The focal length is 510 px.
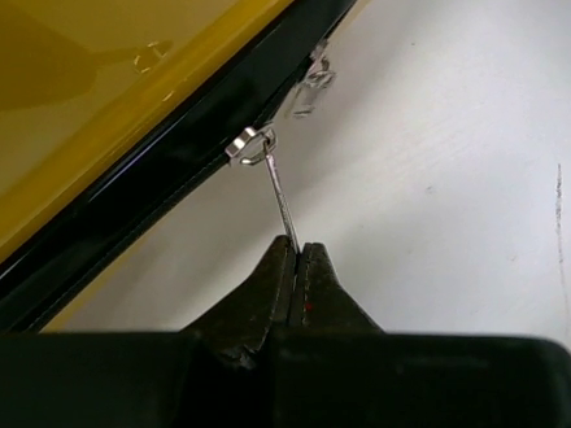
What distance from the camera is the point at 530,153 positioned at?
30.5 cm

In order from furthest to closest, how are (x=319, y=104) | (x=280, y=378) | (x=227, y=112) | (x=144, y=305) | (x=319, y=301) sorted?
(x=319, y=104)
(x=144, y=305)
(x=227, y=112)
(x=319, y=301)
(x=280, y=378)

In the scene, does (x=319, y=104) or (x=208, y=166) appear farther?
(x=319, y=104)

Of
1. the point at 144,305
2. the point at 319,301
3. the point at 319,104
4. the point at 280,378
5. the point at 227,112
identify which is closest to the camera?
the point at 280,378

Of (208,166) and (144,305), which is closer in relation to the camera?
(208,166)

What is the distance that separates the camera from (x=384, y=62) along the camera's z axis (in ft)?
0.977

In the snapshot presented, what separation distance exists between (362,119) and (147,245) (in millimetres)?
134

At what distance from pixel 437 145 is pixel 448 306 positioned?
3.64 inches

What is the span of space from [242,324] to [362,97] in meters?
0.225

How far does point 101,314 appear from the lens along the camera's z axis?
230 millimetres

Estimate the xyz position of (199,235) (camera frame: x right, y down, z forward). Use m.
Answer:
(-0.041, 0.010, 0.247)

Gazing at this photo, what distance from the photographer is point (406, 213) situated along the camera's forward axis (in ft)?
0.904

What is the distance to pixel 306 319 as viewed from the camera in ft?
0.289

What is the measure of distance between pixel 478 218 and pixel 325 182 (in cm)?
9.3

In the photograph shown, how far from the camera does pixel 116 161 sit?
0.122m

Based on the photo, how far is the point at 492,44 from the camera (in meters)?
0.320

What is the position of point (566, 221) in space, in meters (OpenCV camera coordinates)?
(0.171, 0.004, 0.299)

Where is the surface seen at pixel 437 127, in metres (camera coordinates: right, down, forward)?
(0.090, -0.051, 0.295)

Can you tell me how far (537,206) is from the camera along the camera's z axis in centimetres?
29.6

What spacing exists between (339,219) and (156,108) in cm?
15.9

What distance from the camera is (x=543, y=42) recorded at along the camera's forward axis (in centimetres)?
33.1
